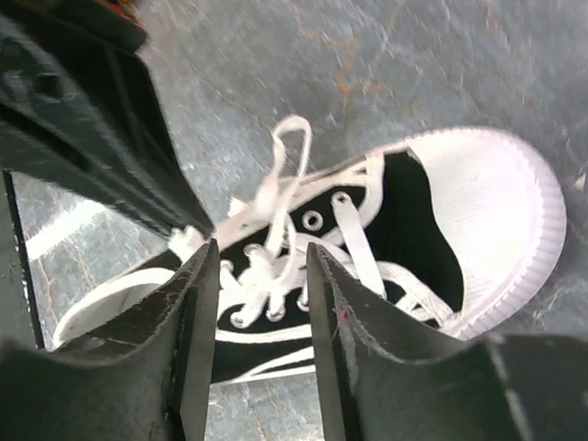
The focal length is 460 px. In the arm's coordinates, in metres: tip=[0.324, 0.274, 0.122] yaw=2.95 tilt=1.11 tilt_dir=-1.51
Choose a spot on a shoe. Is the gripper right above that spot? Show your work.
Shoe: pixel (447, 220)
Going straight down, the gripper lands at: (360, 264)
Gap right in the image ≈ 0.050 m
Gap up in the image ≈ 0.016 m
Image right, in the arm's axes = (cos(yaw), sin(yaw)) = (cos(2.95), sin(2.95)) = (-0.982, 0.190)
Image up, in the arm's axes = (-sin(yaw), cos(yaw)) = (-0.190, -0.982)
Move = gap right · image right + gap up · image up = 0.050 · (-0.982, 0.190) + 0.016 · (-0.190, -0.982) = (-0.052, -0.006) m
Goal = tip + move = (0.324, 0.274) + (-0.052, -0.006) = (0.272, 0.268) m
Length of the move = √((-0.052)² + (-0.006)²) = 0.052 m
Lined up (within 0.02 m)? 0.052 ≥ 0.02, so no
